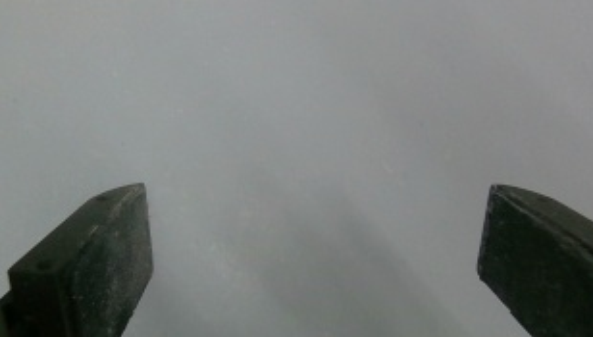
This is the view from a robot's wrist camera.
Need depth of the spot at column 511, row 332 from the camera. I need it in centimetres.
I'd estimate 13.2 cm.

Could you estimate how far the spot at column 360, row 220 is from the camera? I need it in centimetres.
I'd say 14.0 cm.

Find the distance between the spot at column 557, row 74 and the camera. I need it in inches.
Depth: 6.3 in.

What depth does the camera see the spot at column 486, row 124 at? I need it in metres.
Roughly 0.152 m from the viewpoint.

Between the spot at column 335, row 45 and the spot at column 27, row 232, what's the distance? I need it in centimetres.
12.5 cm or so.

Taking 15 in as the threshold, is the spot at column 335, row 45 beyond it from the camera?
no

